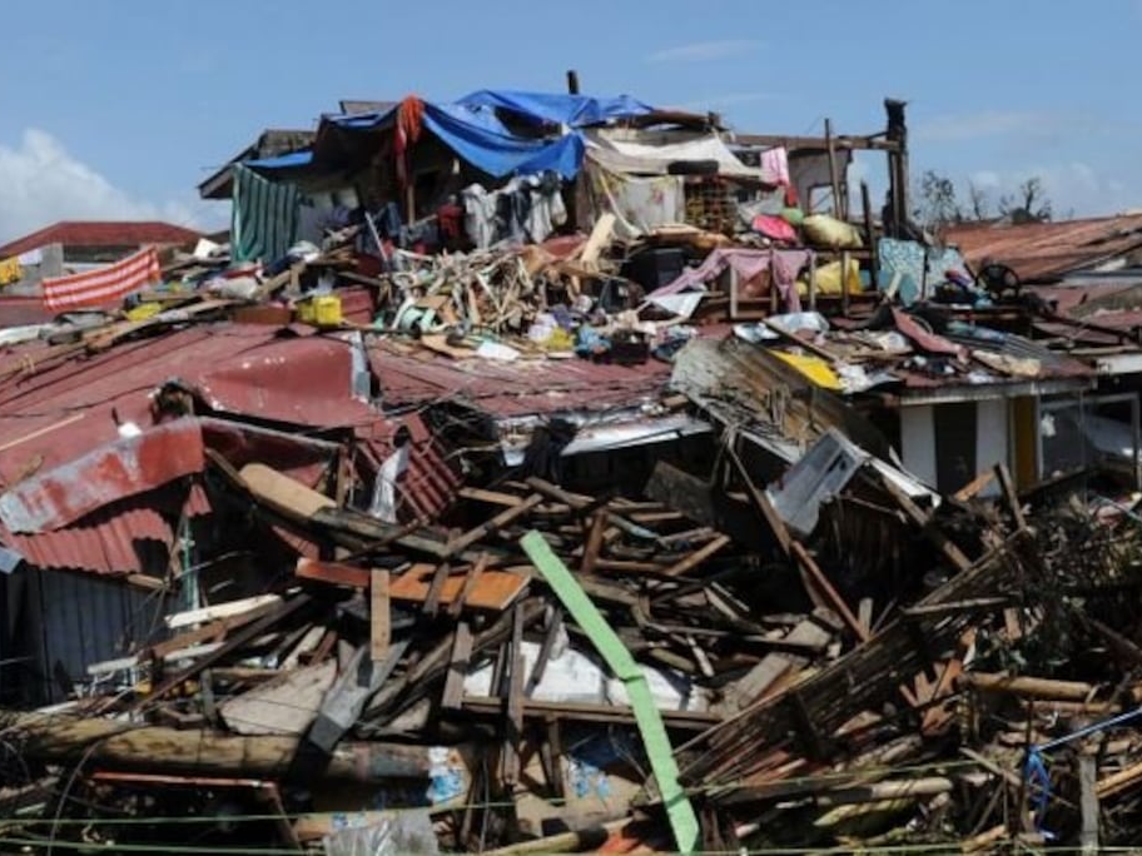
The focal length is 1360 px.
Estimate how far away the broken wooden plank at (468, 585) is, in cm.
854.7
